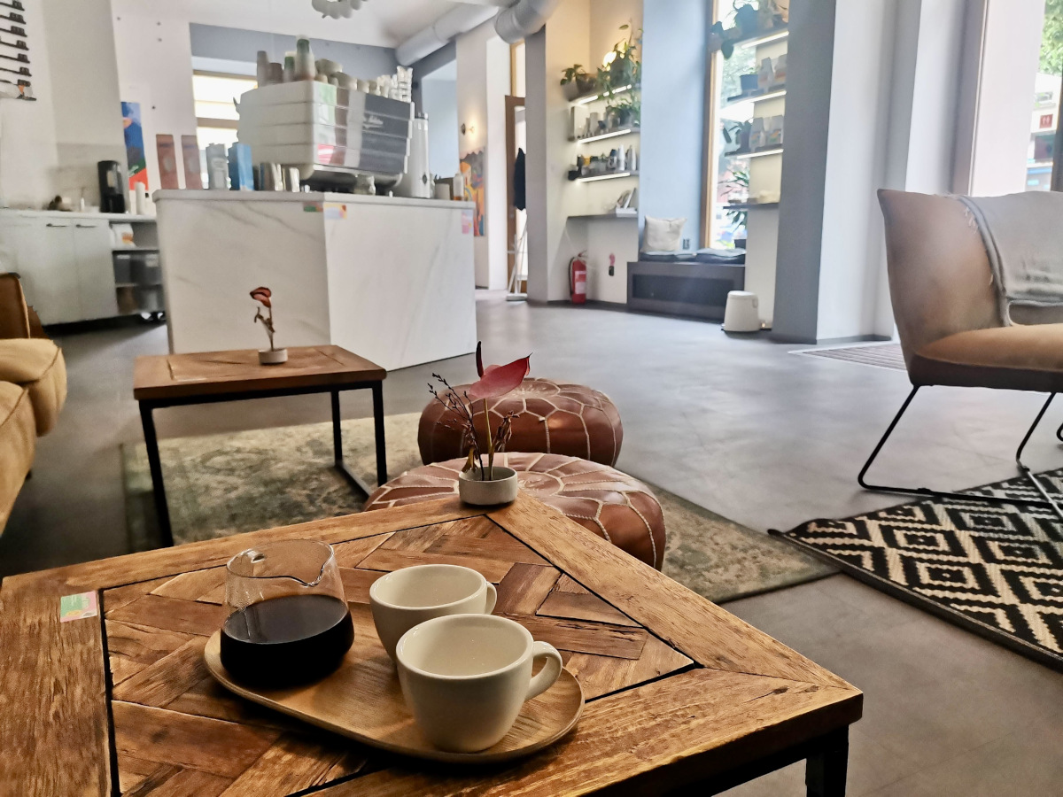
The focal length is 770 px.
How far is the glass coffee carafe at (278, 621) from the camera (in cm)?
62.2
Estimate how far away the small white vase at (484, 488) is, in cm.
105.0
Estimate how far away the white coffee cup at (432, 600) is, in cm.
65.1
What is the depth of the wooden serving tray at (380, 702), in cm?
57.5
